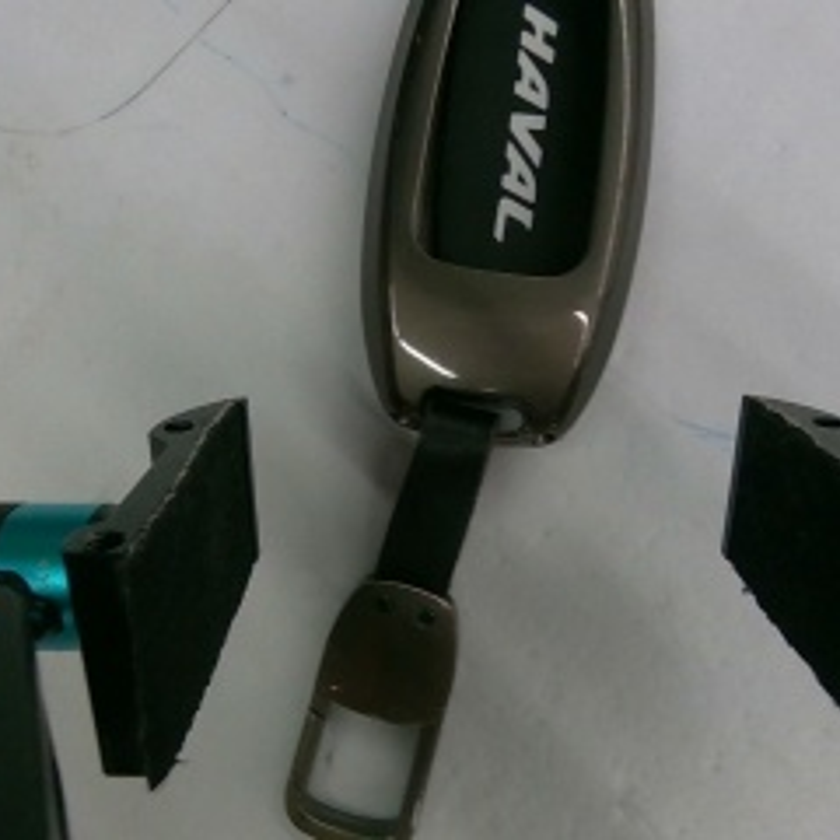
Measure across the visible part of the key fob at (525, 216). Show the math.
Actual span ~ 3.9 cm
Endpoints: (369, 203), (637, 227)
Span in pixels = sqrt((637 - 369)**2 + (227 - 203)**2) = 269 px
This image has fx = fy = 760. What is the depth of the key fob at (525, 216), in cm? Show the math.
Depth = focal length * actual span / span in pixels = 760 * 3.9 / 269 = 11.0 cm
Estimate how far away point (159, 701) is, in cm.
7.1
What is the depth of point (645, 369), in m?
0.12
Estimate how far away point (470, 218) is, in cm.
10.9
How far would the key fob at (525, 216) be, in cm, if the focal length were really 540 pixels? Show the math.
Depth = focal length * actual span / span in pixels = 540 * 3.9 / 269 = 7.8 cm
